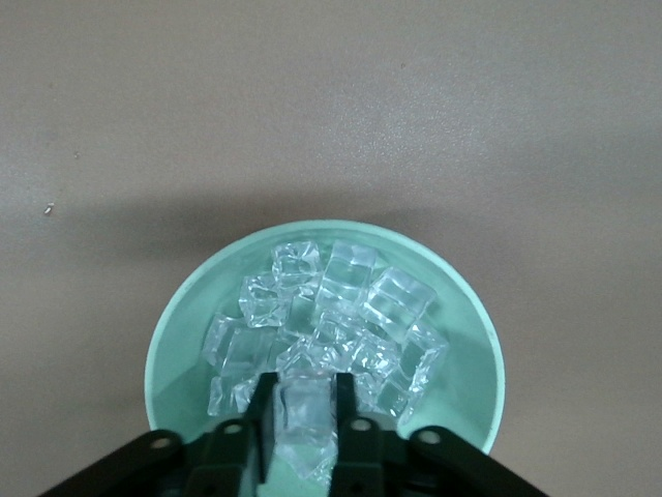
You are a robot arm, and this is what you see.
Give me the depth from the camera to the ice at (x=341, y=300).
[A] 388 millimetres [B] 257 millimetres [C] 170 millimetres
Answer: [C]
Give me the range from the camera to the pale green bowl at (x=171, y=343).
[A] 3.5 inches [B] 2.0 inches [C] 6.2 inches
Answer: [C]
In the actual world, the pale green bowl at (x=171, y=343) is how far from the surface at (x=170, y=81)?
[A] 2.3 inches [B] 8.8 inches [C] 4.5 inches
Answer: [C]
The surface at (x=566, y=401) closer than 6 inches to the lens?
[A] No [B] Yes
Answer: [A]
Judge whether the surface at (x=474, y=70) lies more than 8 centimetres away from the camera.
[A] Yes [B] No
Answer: [A]
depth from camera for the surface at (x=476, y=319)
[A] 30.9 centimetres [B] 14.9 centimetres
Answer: [B]
